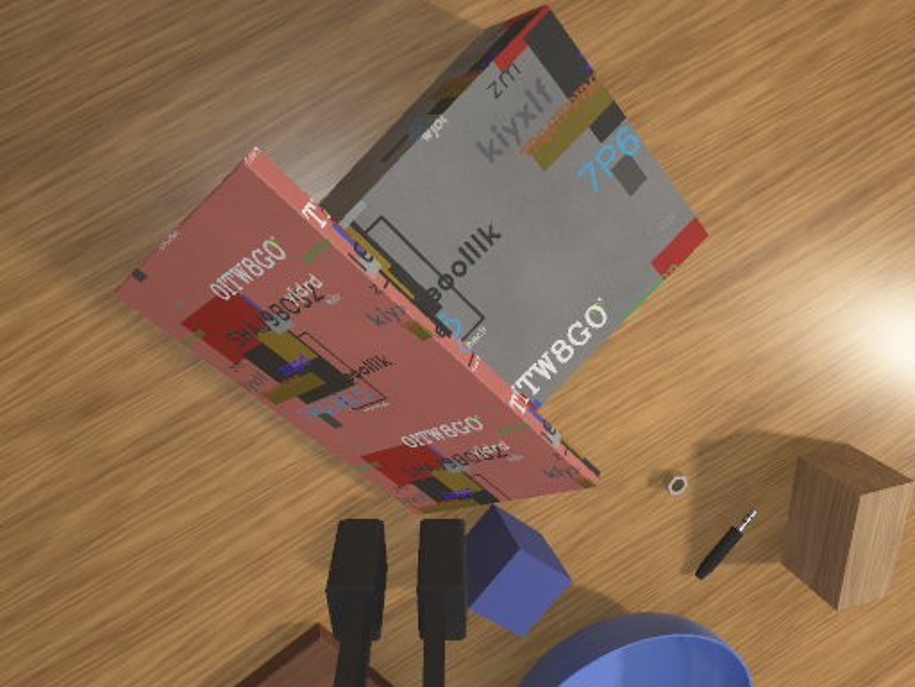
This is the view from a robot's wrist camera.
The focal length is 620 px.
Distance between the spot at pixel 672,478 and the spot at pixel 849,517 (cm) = 8 centimetres
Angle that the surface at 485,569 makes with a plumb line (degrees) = 0 degrees
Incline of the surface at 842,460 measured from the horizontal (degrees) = 90 degrees
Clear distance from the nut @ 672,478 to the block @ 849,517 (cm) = 7 centimetres
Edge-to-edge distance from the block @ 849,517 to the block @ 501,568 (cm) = 14 centimetres
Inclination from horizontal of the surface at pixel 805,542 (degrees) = 90 degrees
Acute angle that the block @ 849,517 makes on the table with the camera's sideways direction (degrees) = 87 degrees
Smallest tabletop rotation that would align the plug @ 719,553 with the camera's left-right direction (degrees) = 51 degrees
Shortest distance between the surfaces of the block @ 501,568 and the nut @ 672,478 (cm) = 6 centimetres
